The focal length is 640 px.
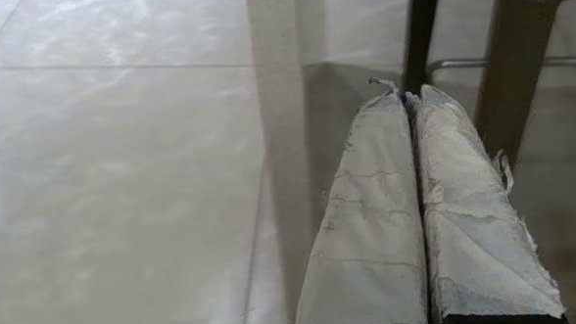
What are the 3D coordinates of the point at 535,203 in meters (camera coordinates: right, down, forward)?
(0.398, 0.066, 0.992)

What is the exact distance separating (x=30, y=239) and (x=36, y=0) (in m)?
0.743

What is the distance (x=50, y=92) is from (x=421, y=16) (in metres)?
0.730

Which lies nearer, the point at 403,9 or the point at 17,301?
the point at 17,301

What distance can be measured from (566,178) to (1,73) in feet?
3.575

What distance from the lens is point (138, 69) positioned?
1.306 meters

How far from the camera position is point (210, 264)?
0.949 meters

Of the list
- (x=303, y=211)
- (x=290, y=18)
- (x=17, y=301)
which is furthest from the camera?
(x=17, y=301)

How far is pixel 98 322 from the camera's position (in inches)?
35.14

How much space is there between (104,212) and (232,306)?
0.915 ft

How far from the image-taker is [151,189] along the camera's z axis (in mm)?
1068

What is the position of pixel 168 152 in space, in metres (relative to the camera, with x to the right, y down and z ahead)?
(-0.204, -0.017, 1.129)

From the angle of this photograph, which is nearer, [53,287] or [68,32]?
[53,287]

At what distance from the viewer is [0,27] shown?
143.9 cm

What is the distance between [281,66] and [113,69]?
83.0cm

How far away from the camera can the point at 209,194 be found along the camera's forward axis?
1.054 metres

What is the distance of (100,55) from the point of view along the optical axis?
1351 millimetres

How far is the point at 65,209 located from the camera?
3.429 feet

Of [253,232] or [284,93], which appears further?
[253,232]

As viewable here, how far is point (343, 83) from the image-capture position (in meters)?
1.240

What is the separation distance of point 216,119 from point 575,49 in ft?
2.470

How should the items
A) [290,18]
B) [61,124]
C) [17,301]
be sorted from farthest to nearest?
[61,124] > [17,301] > [290,18]

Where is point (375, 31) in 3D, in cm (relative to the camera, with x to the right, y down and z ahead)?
(19.2, -28.3, 136.7)
